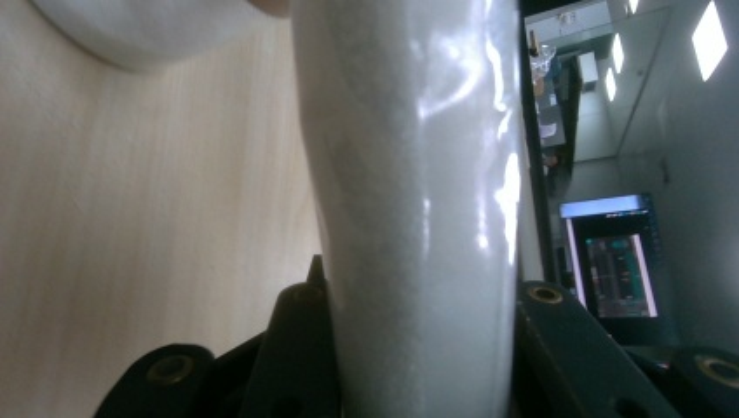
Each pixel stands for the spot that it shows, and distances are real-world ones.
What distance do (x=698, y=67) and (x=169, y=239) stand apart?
3.751m

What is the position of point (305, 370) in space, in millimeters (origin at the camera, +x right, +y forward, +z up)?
(-10, 61, -26)

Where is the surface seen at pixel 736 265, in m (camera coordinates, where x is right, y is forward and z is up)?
(2.574, 2.640, -0.399)

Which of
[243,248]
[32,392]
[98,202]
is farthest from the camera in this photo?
[243,248]

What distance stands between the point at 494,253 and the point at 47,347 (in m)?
0.157

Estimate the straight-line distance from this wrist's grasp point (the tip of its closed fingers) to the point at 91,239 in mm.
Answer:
124

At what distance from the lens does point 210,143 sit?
0.684ft

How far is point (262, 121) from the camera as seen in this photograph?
0.821ft

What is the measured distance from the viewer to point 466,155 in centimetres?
5.8

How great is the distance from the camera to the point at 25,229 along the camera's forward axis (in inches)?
5.10

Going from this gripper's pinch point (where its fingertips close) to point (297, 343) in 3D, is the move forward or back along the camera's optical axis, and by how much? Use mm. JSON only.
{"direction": "back", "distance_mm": 46}

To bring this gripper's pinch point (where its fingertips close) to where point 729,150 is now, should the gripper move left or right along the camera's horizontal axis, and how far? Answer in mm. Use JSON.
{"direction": "right", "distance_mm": 2431}

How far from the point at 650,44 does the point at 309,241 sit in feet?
12.599

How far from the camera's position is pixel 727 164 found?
8.461 feet

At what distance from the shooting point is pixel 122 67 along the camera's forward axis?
0.166 meters

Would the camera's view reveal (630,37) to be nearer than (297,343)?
No

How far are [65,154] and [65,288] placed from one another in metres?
0.050

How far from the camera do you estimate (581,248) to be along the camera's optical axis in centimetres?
287.9

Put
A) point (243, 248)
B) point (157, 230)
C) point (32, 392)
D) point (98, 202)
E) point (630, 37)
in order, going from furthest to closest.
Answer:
point (630, 37) > point (243, 248) > point (157, 230) > point (98, 202) > point (32, 392)

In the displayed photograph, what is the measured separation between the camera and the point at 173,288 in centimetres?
18.1

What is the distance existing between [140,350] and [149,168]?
0.266 ft

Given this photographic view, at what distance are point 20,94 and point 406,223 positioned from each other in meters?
0.153

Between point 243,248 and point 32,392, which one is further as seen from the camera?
point 243,248

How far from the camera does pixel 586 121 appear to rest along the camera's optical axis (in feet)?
11.321

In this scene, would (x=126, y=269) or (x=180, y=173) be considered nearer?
(x=126, y=269)

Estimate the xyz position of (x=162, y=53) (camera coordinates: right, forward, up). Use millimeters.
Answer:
(-87, 159, 66)

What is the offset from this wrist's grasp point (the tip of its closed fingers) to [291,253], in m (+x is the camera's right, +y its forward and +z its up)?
(-0.063, 0.157, -0.025)
